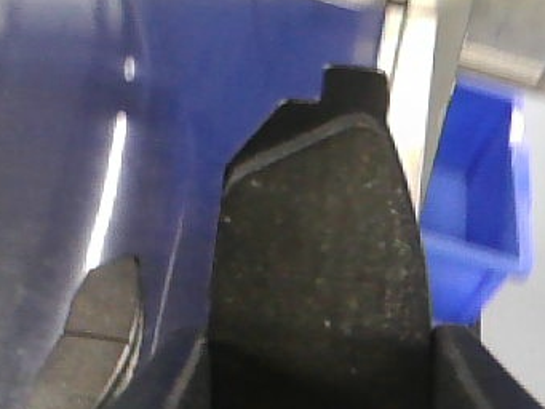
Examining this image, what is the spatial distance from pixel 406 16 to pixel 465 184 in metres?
0.680

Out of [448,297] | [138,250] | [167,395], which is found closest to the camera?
[167,395]

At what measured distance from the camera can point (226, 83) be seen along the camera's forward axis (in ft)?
1.726

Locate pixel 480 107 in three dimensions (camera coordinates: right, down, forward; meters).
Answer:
(0.309, -0.144, 1.158)

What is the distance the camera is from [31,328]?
0.389 metres

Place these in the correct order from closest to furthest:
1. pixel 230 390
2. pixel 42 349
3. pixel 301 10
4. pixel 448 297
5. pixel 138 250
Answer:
pixel 230 390, pixel 42 349, pixel 138 250, pixel 301 10, pixel 448 297

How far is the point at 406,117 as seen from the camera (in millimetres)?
518

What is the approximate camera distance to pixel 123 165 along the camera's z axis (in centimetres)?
46.7

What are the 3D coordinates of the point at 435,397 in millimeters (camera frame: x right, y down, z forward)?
(24, 28, 114)

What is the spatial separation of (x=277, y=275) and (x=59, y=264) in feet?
1.040

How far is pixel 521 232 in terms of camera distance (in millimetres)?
995

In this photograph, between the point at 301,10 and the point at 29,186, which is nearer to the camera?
the point at 29,186

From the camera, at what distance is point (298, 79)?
0.536m

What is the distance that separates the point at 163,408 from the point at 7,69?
46.8 centimetres

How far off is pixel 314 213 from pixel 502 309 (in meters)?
1.369

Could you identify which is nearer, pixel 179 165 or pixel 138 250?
pixel 138 250

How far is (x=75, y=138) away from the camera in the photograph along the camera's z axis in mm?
480

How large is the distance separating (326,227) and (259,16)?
0.483 metres

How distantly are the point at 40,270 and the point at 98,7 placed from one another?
0.239 m

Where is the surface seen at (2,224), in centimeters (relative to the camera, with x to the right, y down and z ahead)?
(-14.3, 1.1, 43.1)

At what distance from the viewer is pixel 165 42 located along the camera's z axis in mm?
553

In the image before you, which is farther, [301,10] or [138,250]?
[301,10]

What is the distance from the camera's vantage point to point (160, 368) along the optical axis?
0.108 meters
